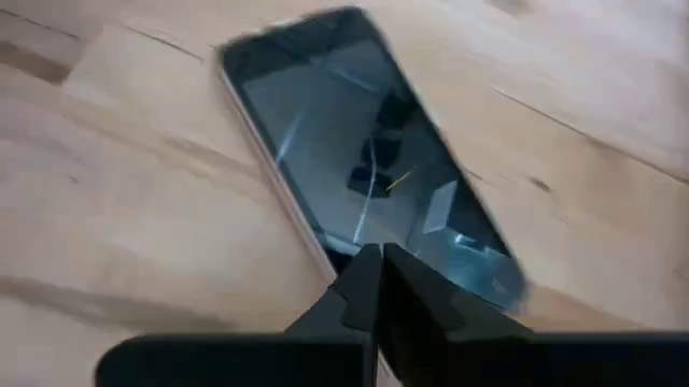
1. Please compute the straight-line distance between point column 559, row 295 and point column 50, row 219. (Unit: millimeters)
208 millimeters or so.
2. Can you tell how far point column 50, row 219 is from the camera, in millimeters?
Around 118 millimeters.
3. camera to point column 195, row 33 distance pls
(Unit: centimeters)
14.4 centimeters from the camera.
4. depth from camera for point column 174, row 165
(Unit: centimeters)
I'd say 13.2 centimeters.
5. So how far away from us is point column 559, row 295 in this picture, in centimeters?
Looks like 16.0 centimeters.
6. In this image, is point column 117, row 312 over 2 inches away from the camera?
Yes
